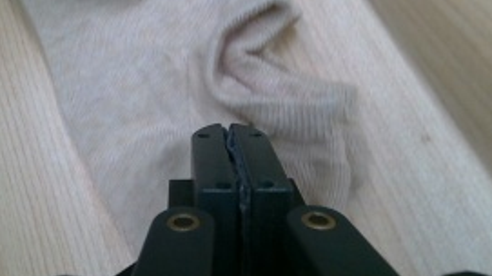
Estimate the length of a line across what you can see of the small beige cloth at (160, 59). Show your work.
Actual size ≈ 8.8 cm
Endpoints: (58, 98), (292, 10)
Apparent size = √((292 − 58)² + (98 − 10)²) = 250 px
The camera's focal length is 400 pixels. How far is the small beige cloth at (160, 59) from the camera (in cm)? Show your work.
Distance from the camera = focal length × actual size / apparent size = 400 × 8.8 / 250 = 14.1 cm
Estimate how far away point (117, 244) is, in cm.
12.3
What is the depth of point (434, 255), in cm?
11.1
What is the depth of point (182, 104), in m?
0.123
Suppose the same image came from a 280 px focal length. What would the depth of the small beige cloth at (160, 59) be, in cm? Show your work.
Distance from the camera = focal length × actual size / apparent size = 280 × 8.8 / 250 = 9.9 cm
